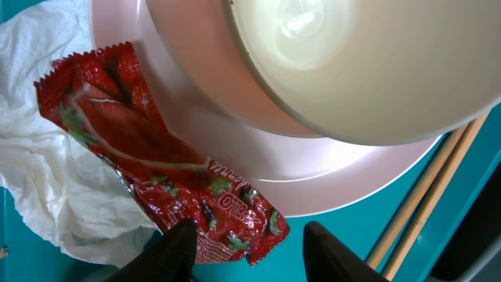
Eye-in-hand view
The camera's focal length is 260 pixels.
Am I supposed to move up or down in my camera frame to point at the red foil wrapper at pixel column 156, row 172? Up, in the image.
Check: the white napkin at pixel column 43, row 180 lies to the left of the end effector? yes
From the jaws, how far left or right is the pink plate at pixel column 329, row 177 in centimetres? Close to 4.8 cm right.
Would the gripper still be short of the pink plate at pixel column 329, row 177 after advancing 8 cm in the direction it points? no
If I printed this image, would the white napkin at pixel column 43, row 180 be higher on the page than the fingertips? Yes.
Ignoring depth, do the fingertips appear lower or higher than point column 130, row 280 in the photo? In the photo, the fingertips appear higher than point column 130, row 280.
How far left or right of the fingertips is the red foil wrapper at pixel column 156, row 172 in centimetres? Should be 3.8 cm left.
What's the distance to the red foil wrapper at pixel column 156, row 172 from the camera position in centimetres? 10.3 cm from the camera.
